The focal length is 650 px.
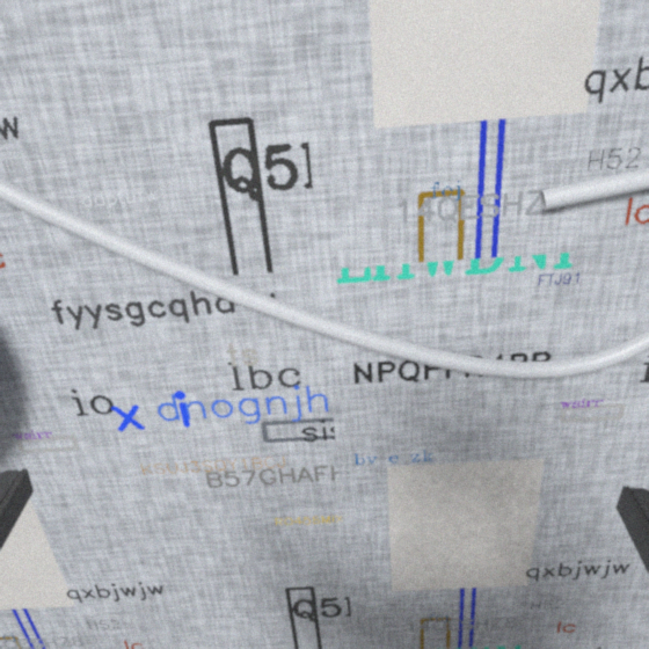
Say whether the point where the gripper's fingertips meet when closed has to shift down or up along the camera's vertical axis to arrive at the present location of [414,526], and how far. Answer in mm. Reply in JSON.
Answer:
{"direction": "down", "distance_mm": 71}

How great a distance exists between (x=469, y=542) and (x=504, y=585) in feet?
0.128

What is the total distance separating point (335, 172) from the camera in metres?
0.230

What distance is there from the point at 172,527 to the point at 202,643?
93mm

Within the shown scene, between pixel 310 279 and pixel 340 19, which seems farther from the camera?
pixel 310 279

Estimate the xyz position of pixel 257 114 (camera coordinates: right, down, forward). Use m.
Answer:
(-0.022, -0.071, 0.220)

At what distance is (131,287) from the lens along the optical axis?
25.3cm

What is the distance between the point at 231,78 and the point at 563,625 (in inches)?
12.89

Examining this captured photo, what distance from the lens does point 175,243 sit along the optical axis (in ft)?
0.800

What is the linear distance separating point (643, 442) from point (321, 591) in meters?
0.177

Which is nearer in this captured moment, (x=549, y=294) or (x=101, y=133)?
(x=101, y=133)

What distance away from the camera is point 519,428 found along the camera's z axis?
28.8 cm

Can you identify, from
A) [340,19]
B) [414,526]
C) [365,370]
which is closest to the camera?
[340,19]

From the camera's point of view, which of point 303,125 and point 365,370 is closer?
point 303,125

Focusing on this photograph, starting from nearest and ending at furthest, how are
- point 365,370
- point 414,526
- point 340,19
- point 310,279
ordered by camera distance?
point 340,19 → point 310,279 → point 365,370 → point 414,526

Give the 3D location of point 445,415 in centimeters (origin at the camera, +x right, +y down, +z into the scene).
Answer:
(5.3, 4.0, 28.4)

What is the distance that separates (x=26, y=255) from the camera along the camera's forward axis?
246 millimetres

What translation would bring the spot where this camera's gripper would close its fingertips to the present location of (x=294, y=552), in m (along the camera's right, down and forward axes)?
(-0.015, 0.087, 0.218)

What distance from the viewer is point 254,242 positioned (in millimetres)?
243

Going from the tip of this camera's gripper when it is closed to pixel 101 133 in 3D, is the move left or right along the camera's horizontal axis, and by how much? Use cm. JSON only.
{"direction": "left", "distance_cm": 7.6}

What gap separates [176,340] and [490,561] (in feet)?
0.643

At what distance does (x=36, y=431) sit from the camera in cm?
29.0

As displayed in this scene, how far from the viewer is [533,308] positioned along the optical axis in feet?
0.844

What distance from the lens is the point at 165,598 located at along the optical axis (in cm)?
34.8

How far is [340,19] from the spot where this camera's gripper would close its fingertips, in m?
0.155

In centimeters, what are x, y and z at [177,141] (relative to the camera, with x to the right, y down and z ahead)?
(-5.0, -6.3, 22.4)

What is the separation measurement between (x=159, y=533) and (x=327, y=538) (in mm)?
83
